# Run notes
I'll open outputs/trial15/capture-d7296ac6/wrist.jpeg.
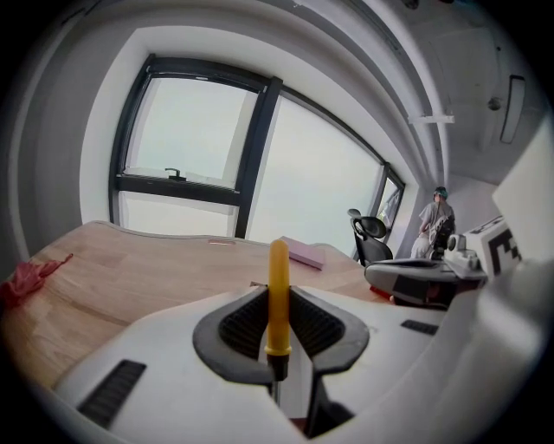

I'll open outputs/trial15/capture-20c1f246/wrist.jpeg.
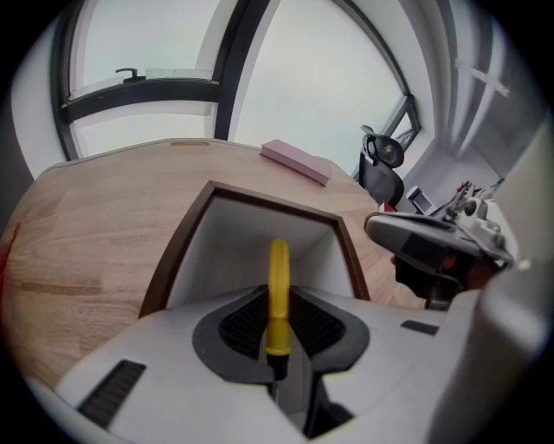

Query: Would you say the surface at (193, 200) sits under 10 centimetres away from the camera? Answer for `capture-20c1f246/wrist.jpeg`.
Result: nope
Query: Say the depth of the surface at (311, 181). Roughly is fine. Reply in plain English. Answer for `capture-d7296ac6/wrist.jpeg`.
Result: The camera is 109 centimetres from the surface at (311, 181).
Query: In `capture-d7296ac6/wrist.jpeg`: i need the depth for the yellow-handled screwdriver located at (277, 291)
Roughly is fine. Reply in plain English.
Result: I'd estimate 10 centimetres.
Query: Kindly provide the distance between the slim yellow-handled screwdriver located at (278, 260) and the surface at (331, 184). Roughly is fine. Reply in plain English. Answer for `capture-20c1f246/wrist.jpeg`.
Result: Around 39 centimetres, point to point.
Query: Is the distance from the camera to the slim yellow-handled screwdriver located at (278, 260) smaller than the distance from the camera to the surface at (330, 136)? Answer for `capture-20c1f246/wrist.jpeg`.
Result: yep
